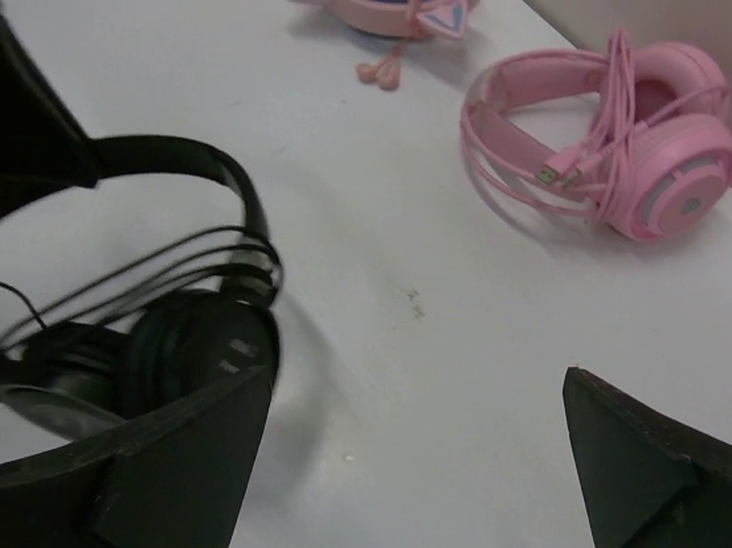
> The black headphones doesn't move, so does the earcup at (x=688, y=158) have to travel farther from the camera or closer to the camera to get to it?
closer
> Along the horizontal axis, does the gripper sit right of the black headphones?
yes
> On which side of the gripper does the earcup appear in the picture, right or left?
right
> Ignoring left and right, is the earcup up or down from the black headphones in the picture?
up
